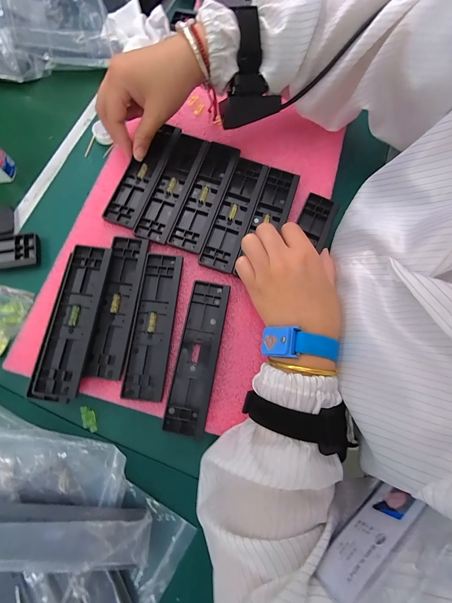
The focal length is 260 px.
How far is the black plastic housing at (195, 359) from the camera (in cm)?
27.8
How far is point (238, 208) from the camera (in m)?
0.324
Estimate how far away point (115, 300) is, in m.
0.283
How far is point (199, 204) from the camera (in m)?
0.328
